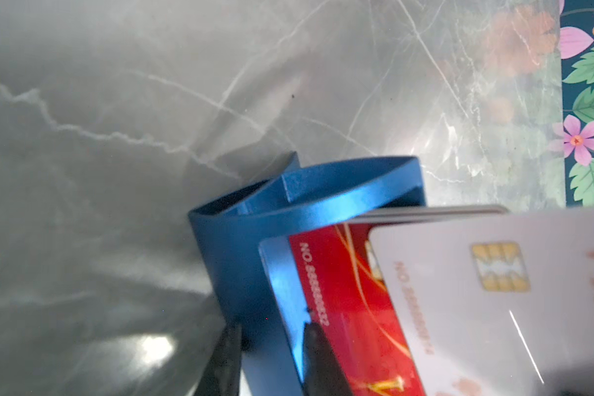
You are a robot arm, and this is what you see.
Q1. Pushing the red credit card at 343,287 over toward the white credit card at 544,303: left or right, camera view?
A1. Right.

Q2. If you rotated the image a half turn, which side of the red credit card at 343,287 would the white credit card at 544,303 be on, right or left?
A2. Left.

